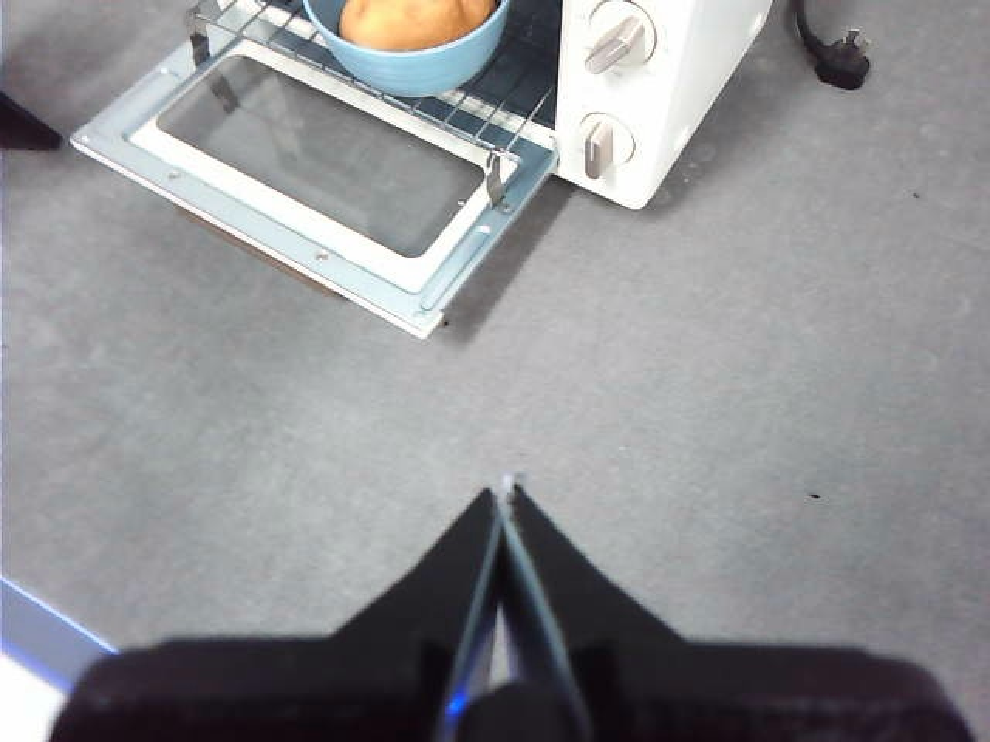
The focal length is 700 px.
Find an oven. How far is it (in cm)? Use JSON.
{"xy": [379, 194], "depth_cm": 50.6}
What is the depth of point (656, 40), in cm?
34.7
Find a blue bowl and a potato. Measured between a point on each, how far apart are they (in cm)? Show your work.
Blue bowl: at (424, 73), depth ≈ 39.1 cm
Potato: at (376, 23), depth ≈ 38.8 cm
Offset in the image plane ≈ 3.7 cm
Depth offset = 39.1 - 38.8 = 0.3 cm
Straight-line distance = √(offset in the image plane² + depth offset²) = √(3.7² + 0.3²) = 3.7 cm
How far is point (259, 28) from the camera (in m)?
0.537
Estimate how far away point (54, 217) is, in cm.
49.8
